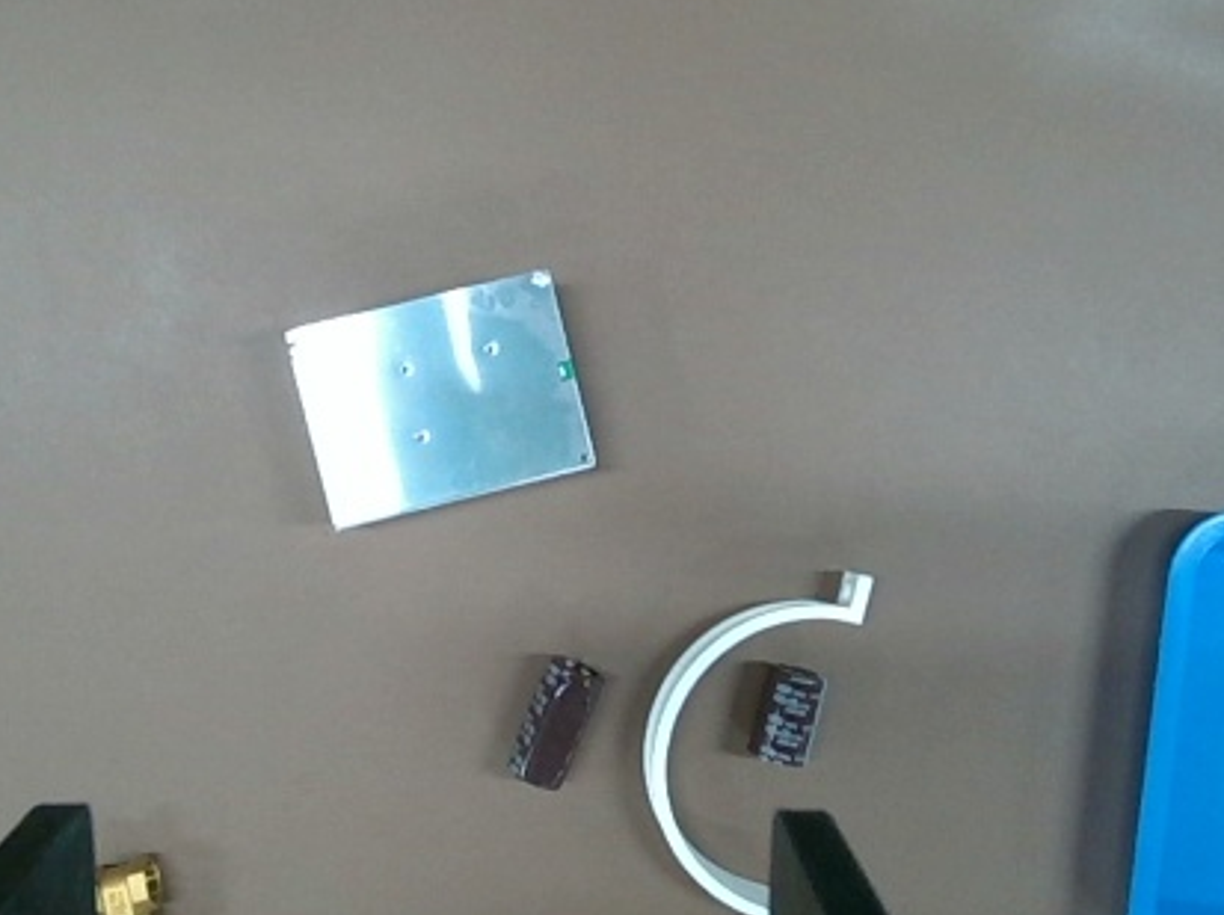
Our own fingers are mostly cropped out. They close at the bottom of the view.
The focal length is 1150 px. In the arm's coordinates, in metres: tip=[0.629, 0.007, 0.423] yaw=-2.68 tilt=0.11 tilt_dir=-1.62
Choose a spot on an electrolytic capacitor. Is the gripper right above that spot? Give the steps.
Electrolytic capacitor: pixel (783, 715)
Spot straight below the gripper: (441, 568)
Offset right in the image: about 0.171 m
Offset up in the image: about -0.075 m
Image right, in the arm's axes = (cos(yaw), sin(yaw)) = (cos(-2.68), sin(-2.68)) = (-0.895, -0.445)
Image up, in the arm's axes = (-sin(yaw), cos(yaw)) = (0.445, -0.895)
Move = offset right * image right + offset up * image up = 0.171 * (-0.895, -0.445) + (-0.075) * (0.445, -0.895) = (-0.186, -0.009) m
Target = tip + move = (0.629, 0.007) + (-0.186, -0.009) = (0.443, -0.002) m
Length of the move = sqrt((-0.186)^2 + (-0.009)^2) = 0.186 m
Lined up (within 0.02 m)? 0.186 >= 0.02, so no
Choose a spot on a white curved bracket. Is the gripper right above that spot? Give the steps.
White curved bracket: pixel (656, 753)
Spot straight below the gripper: (441, 568)
Offset right in the image: about 0.107 m
Offset up in the image: about -0.093 m
Image right, in the arm's axes = (cos(yaw), sin(yaw)) = (cos(-2.68), sin(-2.68)) = (-0.895, -0.445)
Image up, in the arm's axes = (-sin(yaw), cos(yaw)) = (0.445, -0.895)
Move = offset right * image right + offset up * image up = 0.107 * (-0.895, -0.445) + (-0.093) * (0.445, -0.895) = (-0.137, 0.036) m
Target = tip + move = (0.629, 0.007) + (-0.137, 0.036) = (0.492, 0.043) m
Length of the move = sqrt((-0.137)^2 + 0.036^2) = 0.142 m
Lined up (within 0.02 m)? 0.142 >= 0.02, so no
